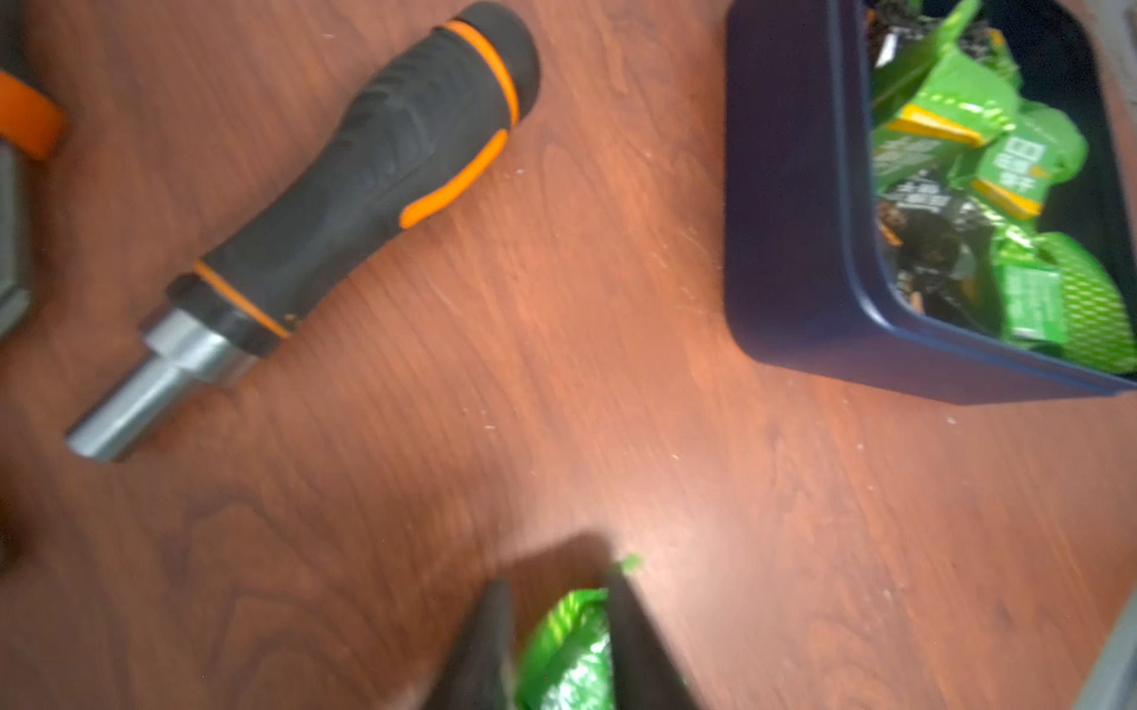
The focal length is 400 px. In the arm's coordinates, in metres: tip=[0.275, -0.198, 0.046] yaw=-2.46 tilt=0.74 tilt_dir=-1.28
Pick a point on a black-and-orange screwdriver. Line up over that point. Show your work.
Black-and-orange screwdriver: at (432, 116)
Where the gripper would land: (523, 556)
Offset right in the picture ≈ -0.036 m
Offset up in the picture ≈ 0.111 m
Picture right, in the arm's axes = (cos(yaw), sin(yaw)) = (cos(-2.46), sin(-2.46)) = (-0.777, -0.630)
Picture up, in the arm's axes = (-sin(yaw), cos(yaw)) = (0.630, -0.777)
Move = offset right × picture right + offset up × picture up = -0.036 × (-0.777, -0.630) + 0.111 × (0.630, -0.777) = (0.098, -0.064) m
New position = tip + move = (0.275, -0.198) + (0.098, -0.064) = (0.373, -0.262) m
Distance to move = √(0.098² + (-0.064)²) = 0.117 m
Lined up to begin with (within 0.02 m)? 0.117 ≥ 0.02, so no
